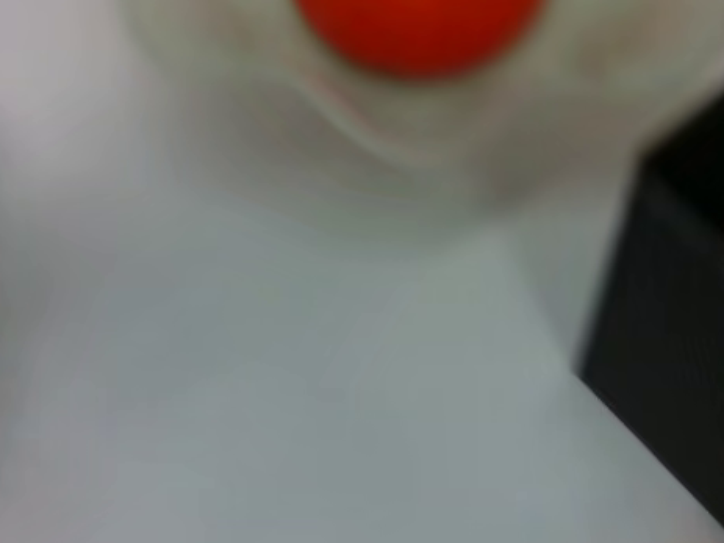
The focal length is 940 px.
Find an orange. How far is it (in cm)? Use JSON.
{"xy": [415, 33], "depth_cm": 28.8}
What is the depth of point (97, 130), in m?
0.327
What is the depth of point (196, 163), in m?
0.321
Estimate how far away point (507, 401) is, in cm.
28.6
